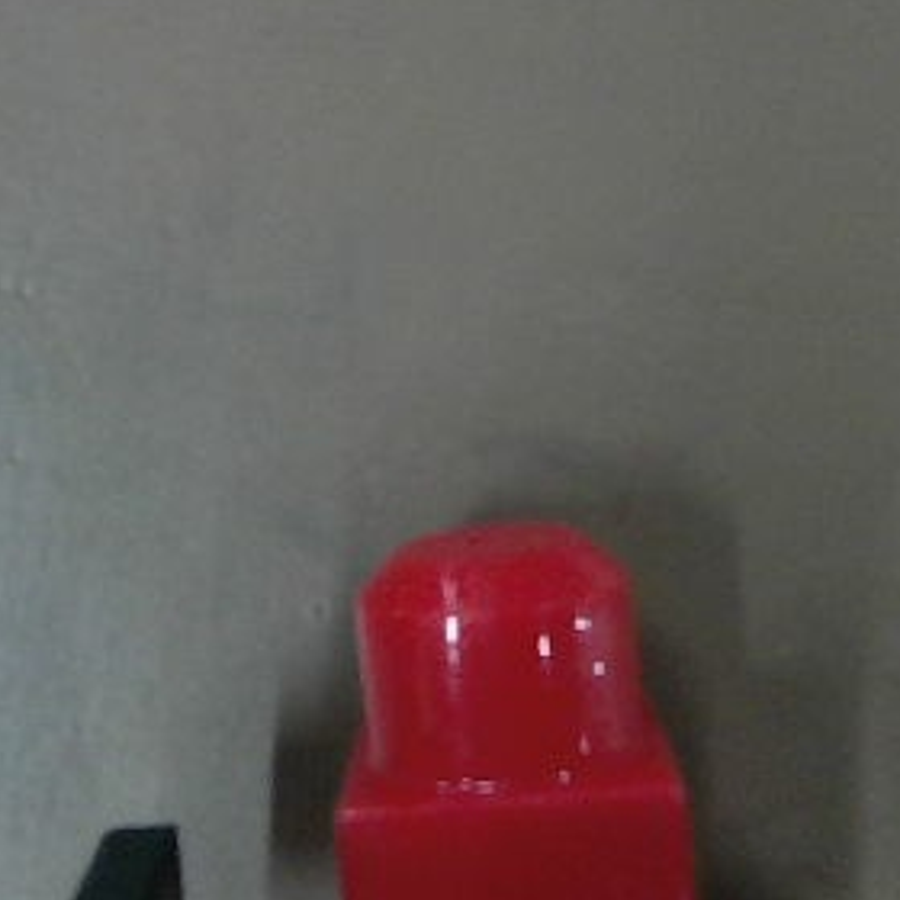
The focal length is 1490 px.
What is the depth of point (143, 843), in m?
0.145
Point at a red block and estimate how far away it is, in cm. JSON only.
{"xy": [512, 814], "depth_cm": 13.1}
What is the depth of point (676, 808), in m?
0.131
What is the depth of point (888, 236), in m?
0.158
